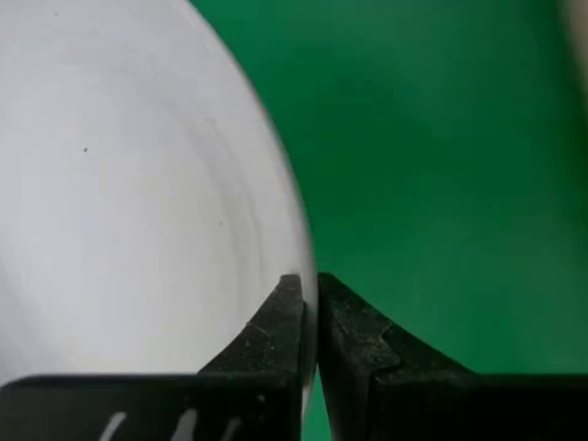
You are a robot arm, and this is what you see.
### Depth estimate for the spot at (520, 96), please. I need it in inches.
7.8 inches

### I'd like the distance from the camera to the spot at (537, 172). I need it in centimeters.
20.3 centimeters

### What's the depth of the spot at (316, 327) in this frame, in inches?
3.6 inches

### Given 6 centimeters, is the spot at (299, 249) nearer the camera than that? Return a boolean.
False

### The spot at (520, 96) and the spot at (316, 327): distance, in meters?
0.174 meters

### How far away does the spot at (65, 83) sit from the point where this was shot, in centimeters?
13.8 centimeters

